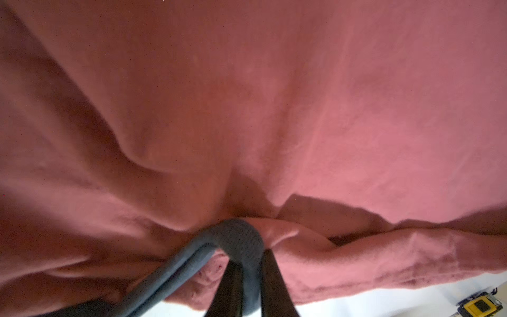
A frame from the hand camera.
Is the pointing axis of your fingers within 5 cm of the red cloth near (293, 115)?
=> no
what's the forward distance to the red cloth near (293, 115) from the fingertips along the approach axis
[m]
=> 0.017 m
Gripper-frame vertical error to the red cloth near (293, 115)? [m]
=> 0.069 m up
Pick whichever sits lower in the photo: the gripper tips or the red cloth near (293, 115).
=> the gripper tips
